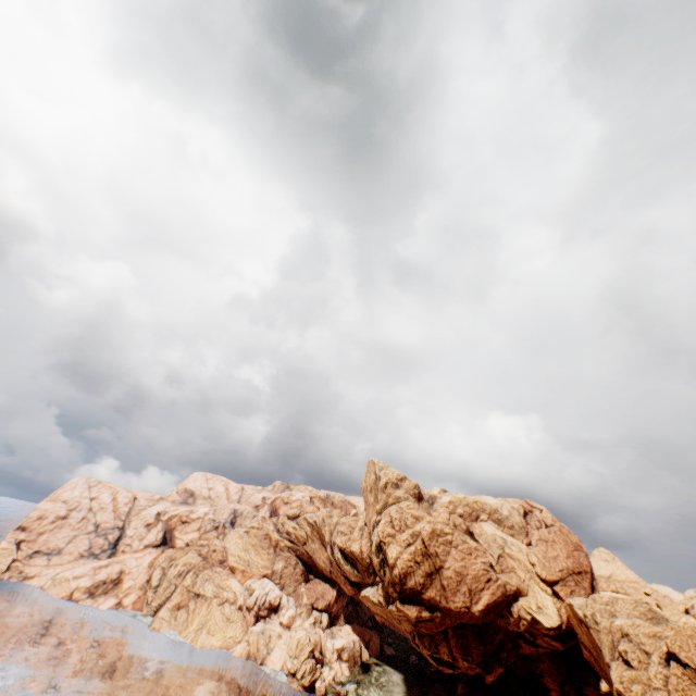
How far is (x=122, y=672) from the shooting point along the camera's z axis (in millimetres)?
58156

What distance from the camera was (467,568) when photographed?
191 feet

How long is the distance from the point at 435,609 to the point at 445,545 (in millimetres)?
9754

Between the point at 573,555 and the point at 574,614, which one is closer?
the point at 574,614

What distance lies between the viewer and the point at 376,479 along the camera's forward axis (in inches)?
3061

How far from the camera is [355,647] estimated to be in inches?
3083

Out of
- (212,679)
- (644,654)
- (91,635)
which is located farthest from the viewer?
(91,635)

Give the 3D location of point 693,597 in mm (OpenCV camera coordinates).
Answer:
(50447, 36465, 50844)

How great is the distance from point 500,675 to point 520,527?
27.3m

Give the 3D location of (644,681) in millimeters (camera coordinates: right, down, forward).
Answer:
(32572, 36636, 38250)

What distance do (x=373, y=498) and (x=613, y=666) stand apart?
45206mm

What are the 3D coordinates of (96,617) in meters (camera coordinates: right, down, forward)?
(-57.69, 61.68, 79.75)

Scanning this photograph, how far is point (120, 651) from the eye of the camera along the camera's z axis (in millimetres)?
65250

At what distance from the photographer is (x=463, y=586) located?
5694 cm

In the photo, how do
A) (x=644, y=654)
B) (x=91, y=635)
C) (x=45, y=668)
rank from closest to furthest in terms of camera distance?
(x=644, y=654) < (x=45, y=668) < (x=91, y=635)

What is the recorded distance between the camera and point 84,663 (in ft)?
190

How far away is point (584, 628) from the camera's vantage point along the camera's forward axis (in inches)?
2090

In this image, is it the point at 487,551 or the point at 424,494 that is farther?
the point at 424,494

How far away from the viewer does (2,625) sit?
64.3 m

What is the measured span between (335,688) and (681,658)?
6118 cm

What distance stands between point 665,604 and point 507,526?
31261 mm

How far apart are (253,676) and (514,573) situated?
54.7m

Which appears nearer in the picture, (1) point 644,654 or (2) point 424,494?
(1) point 644,654
